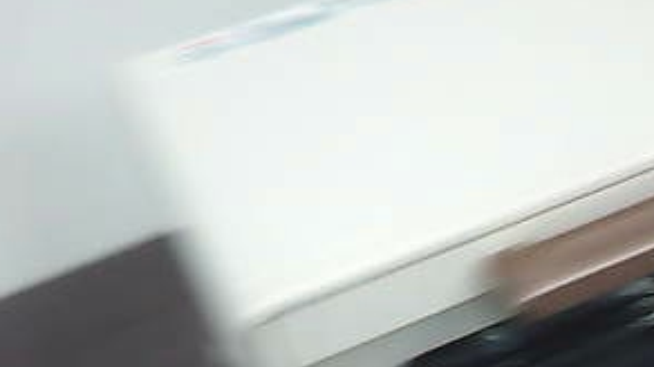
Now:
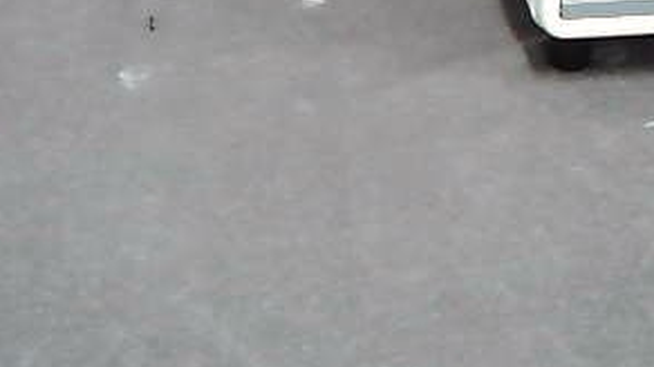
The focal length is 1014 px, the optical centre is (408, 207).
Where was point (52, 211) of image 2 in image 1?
out of view
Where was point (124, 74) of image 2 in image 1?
out of view
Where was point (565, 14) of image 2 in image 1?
out of view
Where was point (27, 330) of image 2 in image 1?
out of view
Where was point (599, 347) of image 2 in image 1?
out of view
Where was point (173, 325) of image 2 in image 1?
out of view
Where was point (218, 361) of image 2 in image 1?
out of view
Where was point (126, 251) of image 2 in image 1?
out of view
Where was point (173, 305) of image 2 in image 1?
out of view
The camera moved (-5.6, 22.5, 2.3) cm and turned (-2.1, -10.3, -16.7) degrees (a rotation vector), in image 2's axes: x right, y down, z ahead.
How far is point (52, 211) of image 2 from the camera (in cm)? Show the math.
Same point in image 1: out of view, so can't triangulate
Estimated depth: about 35.0 cm
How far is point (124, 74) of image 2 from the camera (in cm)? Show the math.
Same point in image 1: out of view, so can't triangulate
Estimated depth: about 42.7 cm
